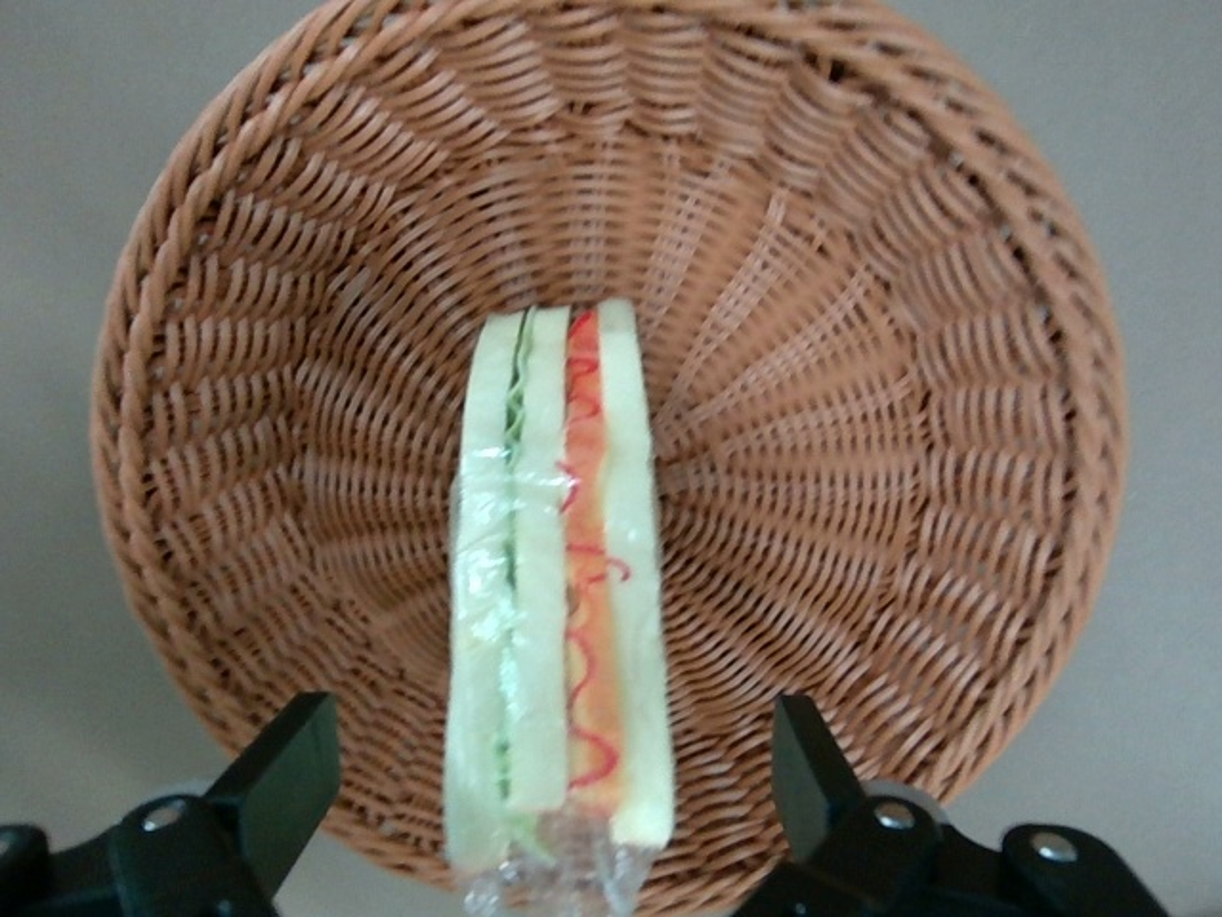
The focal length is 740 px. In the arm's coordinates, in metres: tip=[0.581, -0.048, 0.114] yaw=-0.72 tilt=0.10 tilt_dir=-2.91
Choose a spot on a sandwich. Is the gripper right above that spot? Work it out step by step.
Sandwich: pixel (564, 593)
Spot straight below the gripper: (561, 705)
Offset right in the picture ≈ 0.000 m
Offset up in the picture ≈ 0.020 m
Picture right, in the arm's axes = (cos(yaw), sin(yaw)) = (cos(-0.72), sin(-0.72)) = (0.752, -0.659)
Picture up, in the arm's axes = (-sin(yaw), cos(yaw)) = (0.659, 0.752)
Move = offset right · picture right + offset up · picture up = 0.000 · (0.752, -0.659) + 0.020 · (0.659, 0.752) = (0.013, 0.015) m
New position = tip + move = (0.581, -0.048) + (0.013, 0.015) = (0.594, -0.033) m
Distance to move = √(0.013² + 0.015²) = 0.01985 m
Lined up (within 0.02 m)? 0.01985 < 0.02, so yes
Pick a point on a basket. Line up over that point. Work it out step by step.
Basket: pixel (898, 383)
Spot straight below the gripper: (561, 705)
Offset right in the picture ≈ 0.100 m
Offset up in the picture ≈ 0.057 m
Picture right, in the arm's axes = (cos(yaw), sin(yaw)) = (cos(-0.72), sin(-0.72)) = (0.752, -0.659)
Picture up, in the arm's axes = (-sin(yaw), cos(yaw)) = (0.659, 0.752)
Move = offset right · picture right + offset up · picture up = 0.100 · (0.752, -0.659) + 0.057 · (0.659, 0.752) = (0.113, -0.023) m
New position = tip + move = (0.581, -0.048) + (0.113, -0.023) = (0.694, -0.071) m
Distance to move = √(0.113² + (-0.023)²) = 0.115 m
Lined up already (within 0.02 m)? 0.115 ≥ 0.02, so no
